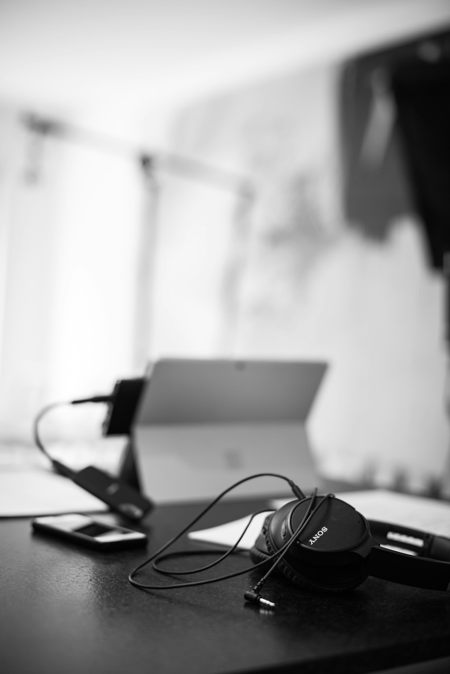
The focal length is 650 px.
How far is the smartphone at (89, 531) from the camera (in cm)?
92.0
